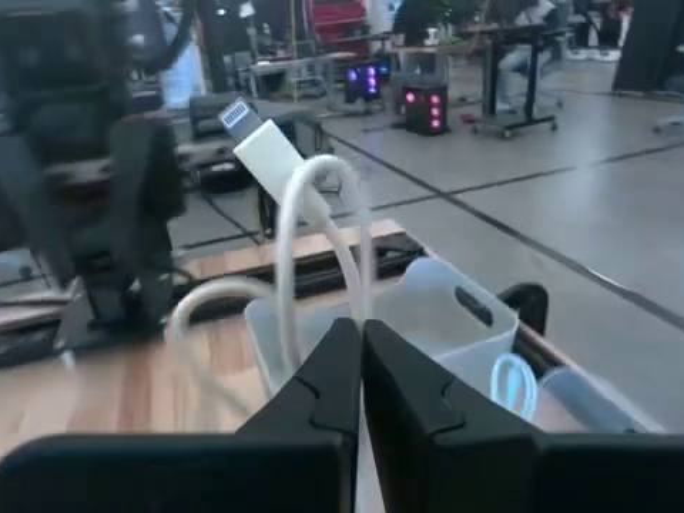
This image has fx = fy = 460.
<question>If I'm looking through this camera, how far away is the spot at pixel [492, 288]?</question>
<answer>2180 millimeters.</answer>
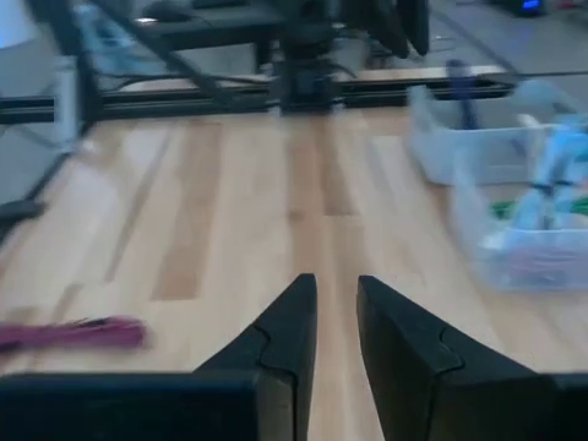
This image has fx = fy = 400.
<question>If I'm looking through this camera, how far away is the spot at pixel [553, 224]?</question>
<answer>376 millimeters.</answer>
